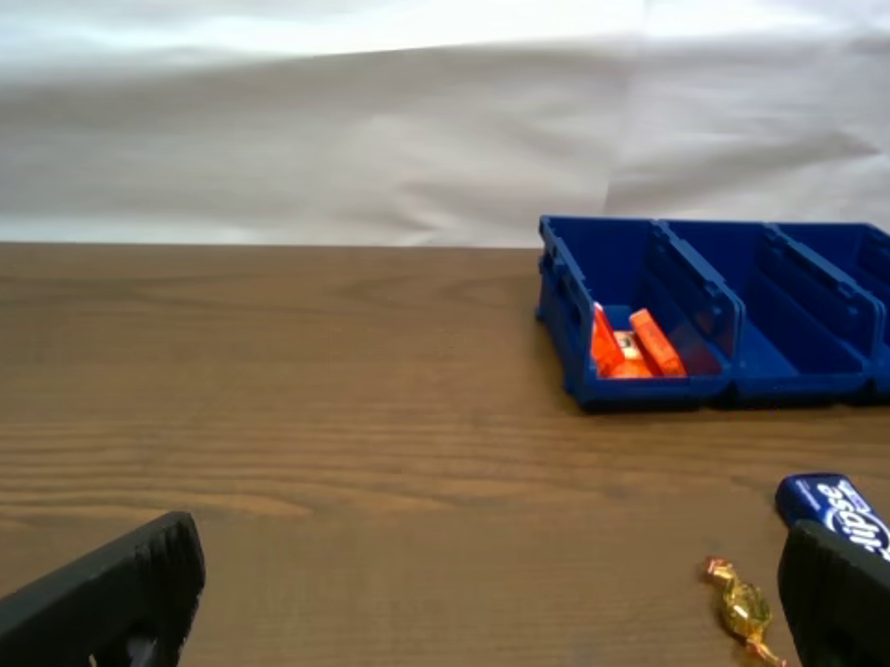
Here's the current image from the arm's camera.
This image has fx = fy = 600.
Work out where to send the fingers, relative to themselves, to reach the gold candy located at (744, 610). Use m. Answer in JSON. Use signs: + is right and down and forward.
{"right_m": 0.113, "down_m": 0.159, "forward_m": 0.124}
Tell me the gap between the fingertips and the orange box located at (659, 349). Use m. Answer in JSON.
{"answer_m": 0.348}
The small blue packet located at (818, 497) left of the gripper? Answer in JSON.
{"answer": false}
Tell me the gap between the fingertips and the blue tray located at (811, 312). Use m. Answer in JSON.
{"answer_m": 0.434}
